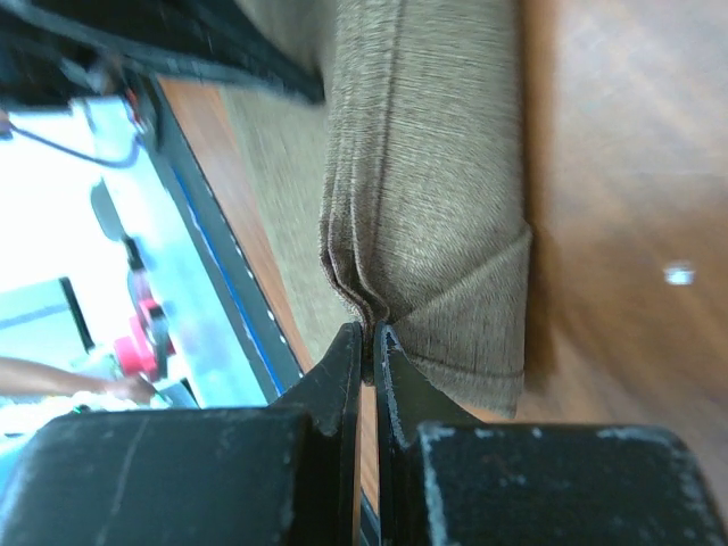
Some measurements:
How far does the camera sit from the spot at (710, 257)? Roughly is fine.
about 11 cm
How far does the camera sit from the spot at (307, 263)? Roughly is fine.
about 26 cm
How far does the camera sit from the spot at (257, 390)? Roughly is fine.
about 47 cm
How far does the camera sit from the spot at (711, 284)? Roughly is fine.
about 11 cm
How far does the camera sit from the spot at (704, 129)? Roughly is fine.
about 10 cm
